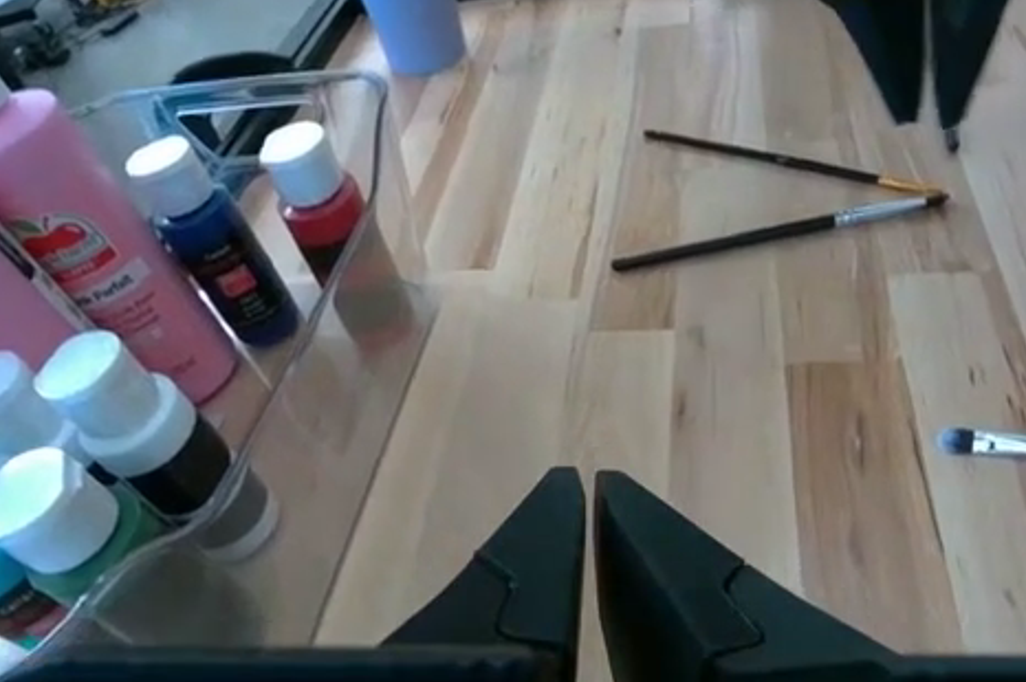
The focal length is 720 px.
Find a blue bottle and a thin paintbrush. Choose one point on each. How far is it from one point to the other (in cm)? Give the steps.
Blue bottle: pixel (203, 229), depth: about 29.9 cm
Thin paintbrush: pixel (883, 210), depth: about 32.5 cm
Difference across the image: about 30.0 cm
Depth difference = 32.5 - 29.9 = 2.6 cm
Total distance = sqrt(difference across the image^2 + depth difference^2) = sqrt(30.0^2 + 2.6^2) = 30.1 cm
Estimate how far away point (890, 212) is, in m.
0.324
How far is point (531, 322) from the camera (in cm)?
32.8
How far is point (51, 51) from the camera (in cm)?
329.1
